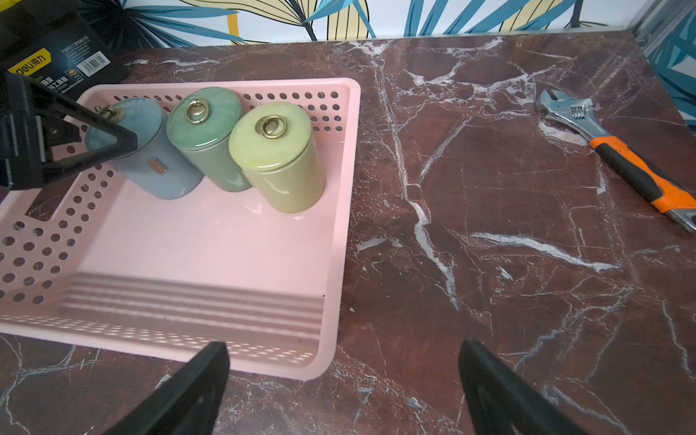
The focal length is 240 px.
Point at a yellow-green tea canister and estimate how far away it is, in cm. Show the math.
Location: (274, 153)
Opposite edges: (249, 181), (313, 135)
Size in pixels = √((313 - 249)² + (181 - 135)²) = 79 px
Actual size ≈ 7.2 cm
Distance from the camera = focal length × actual size / size in pixels = 240 × 7.2 / 79 = 21.9 cm
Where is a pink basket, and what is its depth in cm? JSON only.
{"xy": [141, 274], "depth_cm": 28.1}
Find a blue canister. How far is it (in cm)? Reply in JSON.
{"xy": [156, 166], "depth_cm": 27.0}
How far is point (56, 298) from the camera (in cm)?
27.2
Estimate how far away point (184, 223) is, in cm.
30.2
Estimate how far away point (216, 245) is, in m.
0.286
